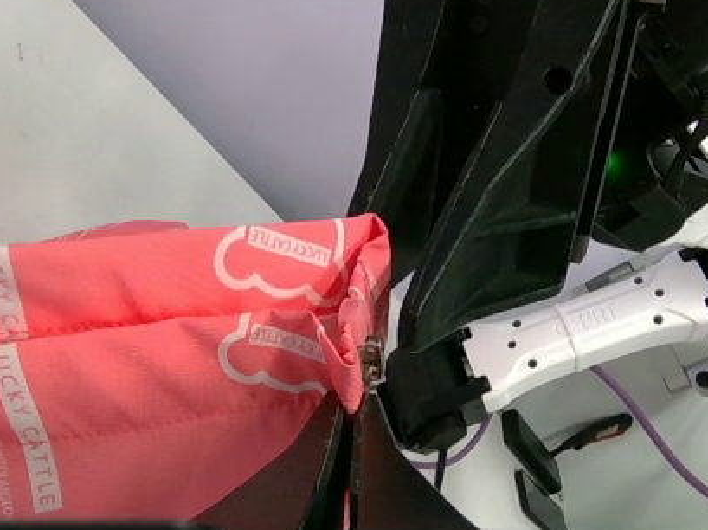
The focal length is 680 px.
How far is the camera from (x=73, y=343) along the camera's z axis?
153 millimetres

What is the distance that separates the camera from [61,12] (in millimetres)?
602

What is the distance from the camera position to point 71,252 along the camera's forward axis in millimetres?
151

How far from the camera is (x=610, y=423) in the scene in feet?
3.820

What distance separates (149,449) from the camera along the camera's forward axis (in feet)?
0.526

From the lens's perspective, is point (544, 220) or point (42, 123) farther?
point (42, 123)

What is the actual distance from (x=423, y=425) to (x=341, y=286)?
39.0 centimetres

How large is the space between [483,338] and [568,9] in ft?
1.261

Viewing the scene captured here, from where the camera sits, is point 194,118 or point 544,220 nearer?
point 544,220

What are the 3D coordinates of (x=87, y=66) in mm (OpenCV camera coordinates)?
(-227, -168, 600)

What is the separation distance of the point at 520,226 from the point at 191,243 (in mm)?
89

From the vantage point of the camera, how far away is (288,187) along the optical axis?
767 mm

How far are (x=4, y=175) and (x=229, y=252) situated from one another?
370 mm

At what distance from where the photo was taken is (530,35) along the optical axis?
0.172 meters

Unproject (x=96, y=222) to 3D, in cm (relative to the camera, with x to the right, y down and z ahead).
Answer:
(-19.0, -3.0, 51.0)

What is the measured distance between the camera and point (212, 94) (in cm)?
69.6

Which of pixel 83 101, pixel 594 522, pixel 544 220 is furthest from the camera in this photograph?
pixel 594 522

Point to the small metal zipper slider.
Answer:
(374, 359)
